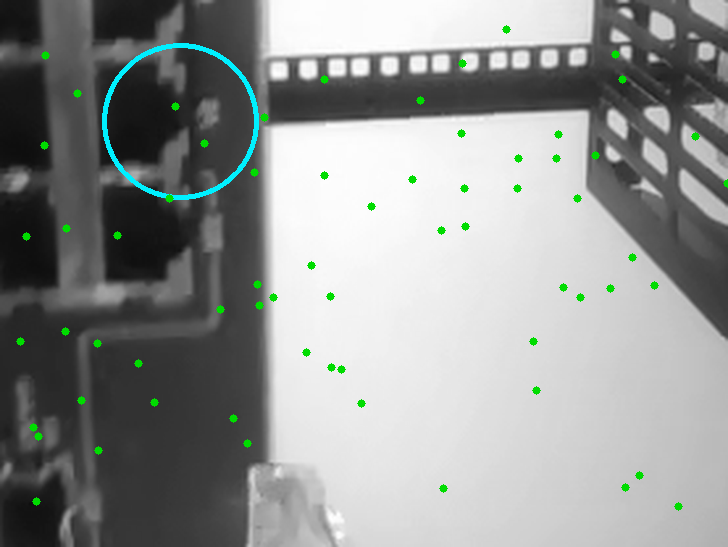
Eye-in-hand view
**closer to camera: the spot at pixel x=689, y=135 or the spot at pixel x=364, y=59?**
The spot at pixel x=689, y=135.

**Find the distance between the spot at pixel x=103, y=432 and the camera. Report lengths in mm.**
190 mm.

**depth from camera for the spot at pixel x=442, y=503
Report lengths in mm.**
2873 mm.

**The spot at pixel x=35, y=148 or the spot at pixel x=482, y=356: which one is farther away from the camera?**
The spot at pixel x=482, y=356.

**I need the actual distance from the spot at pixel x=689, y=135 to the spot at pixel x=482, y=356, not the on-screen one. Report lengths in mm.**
2300 mm.

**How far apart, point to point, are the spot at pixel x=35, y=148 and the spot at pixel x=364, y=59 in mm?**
739 mm.

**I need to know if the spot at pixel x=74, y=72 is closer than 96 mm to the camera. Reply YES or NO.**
NO.

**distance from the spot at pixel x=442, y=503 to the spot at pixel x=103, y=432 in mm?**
2718 mm.

